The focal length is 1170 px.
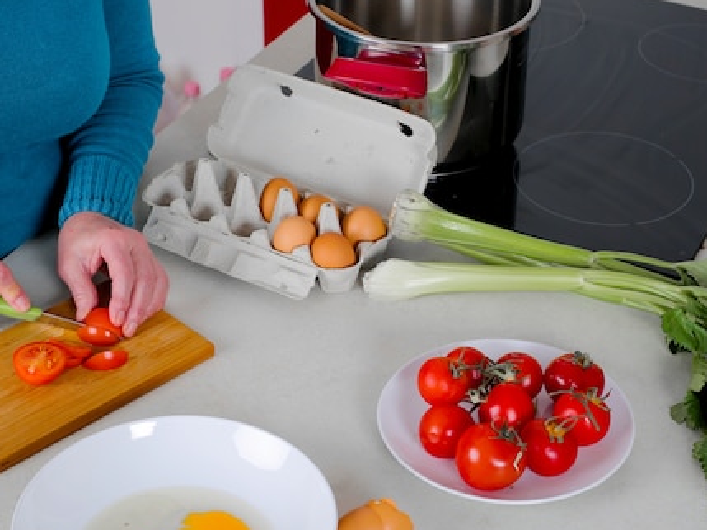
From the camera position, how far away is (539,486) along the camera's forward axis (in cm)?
103

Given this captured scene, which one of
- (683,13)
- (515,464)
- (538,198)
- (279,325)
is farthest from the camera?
(683,13)

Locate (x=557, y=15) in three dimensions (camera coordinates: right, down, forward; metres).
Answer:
(0.33, -0.41, 1.91)

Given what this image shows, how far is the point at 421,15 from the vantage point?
1603 millimetres

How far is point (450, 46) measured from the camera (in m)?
1.34

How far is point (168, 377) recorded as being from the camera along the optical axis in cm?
116

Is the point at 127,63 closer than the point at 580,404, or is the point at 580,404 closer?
the point at 580,404

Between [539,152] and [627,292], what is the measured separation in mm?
378

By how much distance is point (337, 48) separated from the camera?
4.64 ft

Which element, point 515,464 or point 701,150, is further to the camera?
point 701,150

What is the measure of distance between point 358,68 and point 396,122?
8 centimetres

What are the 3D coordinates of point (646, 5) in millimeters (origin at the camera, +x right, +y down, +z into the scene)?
(488, -432, 1947)

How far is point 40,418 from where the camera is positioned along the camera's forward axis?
1087mm

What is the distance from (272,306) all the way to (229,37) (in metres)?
2.01

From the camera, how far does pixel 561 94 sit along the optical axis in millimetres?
1712

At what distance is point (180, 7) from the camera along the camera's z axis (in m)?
3.17

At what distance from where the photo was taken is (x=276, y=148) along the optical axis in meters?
1.45

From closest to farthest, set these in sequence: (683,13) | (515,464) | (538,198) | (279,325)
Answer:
(515,464) → (279,325) → (538,198) → (683,13)

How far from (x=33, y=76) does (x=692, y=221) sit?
79 centimetres

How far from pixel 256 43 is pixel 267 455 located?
2.23 m

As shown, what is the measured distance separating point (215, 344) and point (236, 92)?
1.33 ft

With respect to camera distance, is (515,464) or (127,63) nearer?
(515,464)

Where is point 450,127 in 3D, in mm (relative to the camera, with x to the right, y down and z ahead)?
(120, -169, 1438)
